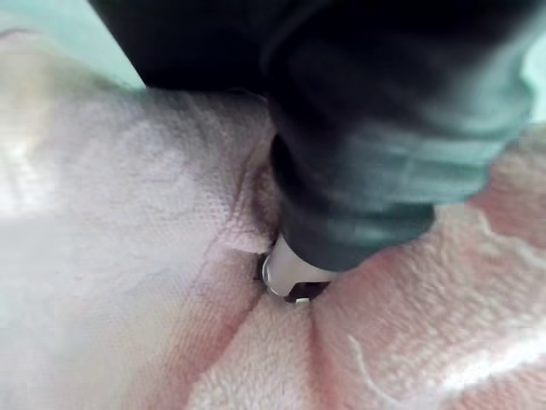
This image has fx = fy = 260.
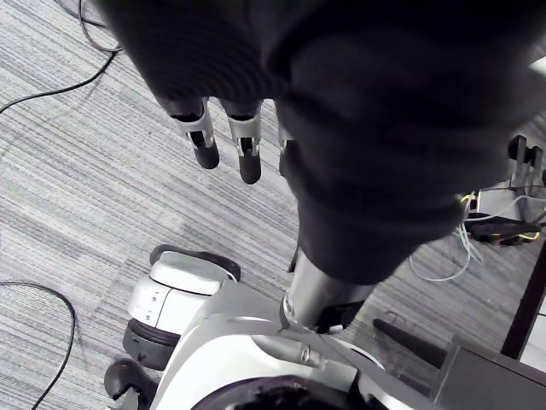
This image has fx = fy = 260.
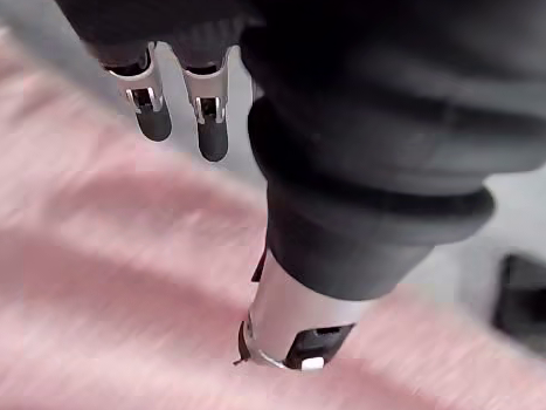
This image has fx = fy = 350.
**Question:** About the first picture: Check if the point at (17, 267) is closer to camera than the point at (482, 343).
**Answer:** No

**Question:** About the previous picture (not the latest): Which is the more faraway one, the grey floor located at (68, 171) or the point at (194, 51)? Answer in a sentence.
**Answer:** The grey floor located at (68, 171) is deeper.

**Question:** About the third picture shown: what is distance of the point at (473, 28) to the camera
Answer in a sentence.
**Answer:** It's 46 mm away.

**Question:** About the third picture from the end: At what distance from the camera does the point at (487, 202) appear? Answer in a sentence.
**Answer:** It's about 87 mm away.

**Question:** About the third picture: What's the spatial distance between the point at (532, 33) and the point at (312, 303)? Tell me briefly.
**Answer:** About 56 mm, straight-line.

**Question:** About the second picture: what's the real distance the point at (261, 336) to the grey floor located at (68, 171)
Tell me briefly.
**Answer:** 601 mm or so.

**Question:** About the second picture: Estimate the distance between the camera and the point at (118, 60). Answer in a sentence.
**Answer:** The depth is 534 mm.

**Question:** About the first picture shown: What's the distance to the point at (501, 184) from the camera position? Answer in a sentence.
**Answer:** That's 88 mm.

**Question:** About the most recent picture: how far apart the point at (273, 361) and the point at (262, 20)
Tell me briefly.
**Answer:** Approximately 82 mm.

